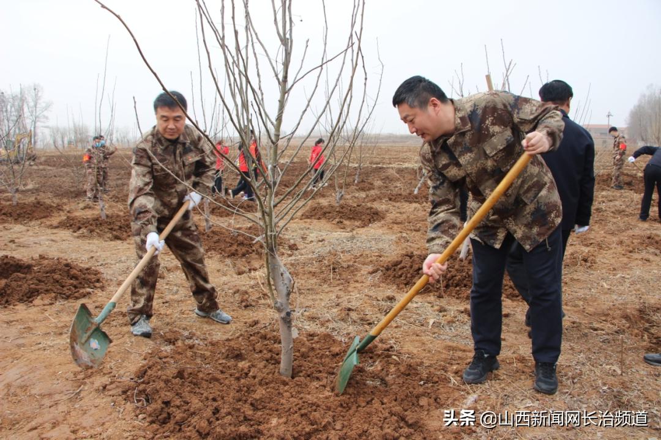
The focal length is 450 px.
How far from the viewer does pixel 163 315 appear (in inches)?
146

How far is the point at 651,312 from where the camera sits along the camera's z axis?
364cm

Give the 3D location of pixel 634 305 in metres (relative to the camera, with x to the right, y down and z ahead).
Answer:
(2.58, 0.73, 3.82)

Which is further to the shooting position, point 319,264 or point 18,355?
point 319,264

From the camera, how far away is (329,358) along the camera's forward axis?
110 inches

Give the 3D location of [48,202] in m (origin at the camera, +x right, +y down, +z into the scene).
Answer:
(-6.21, -0.38, 9.91)

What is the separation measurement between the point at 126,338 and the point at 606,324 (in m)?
3.53

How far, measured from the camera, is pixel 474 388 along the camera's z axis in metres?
2.47

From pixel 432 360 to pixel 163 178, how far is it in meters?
2.18

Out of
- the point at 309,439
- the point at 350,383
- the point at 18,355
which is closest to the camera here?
the point at 309,439

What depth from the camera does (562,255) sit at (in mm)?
2611

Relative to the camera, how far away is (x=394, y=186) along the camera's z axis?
1305 centimetres

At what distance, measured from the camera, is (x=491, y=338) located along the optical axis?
8.29ft

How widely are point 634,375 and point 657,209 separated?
7.75 m

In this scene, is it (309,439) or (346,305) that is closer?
(309,439)

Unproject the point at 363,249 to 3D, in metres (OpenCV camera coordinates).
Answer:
(0.43, 0.37, 5.79)

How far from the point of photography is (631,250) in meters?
5.61

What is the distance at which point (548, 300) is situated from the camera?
2295mm

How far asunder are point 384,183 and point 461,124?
11.6 m

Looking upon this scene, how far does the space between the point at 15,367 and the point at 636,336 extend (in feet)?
13.6

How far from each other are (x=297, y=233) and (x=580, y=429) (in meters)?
5.08

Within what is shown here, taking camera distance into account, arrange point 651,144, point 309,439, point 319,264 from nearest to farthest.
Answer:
point 309,439, point 319,264, point 651,144

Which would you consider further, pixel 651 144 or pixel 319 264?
pixel 651 144
